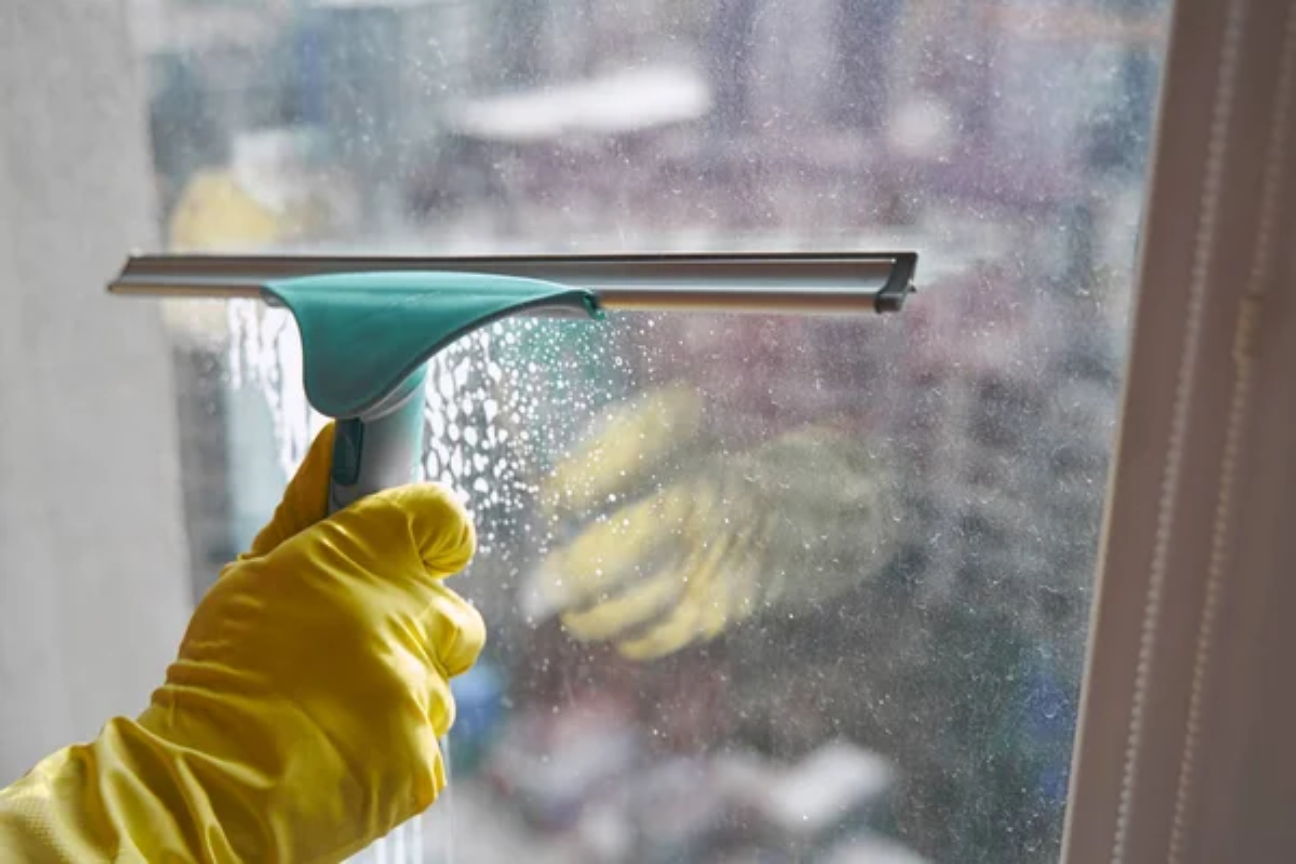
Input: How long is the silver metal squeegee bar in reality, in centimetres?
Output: 27.2 centimeters
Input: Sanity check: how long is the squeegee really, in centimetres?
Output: 27.5 centimeters
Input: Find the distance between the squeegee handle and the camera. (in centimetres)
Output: 63.9 centimeters
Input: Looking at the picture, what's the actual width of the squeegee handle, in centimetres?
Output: 3.3 centimeters
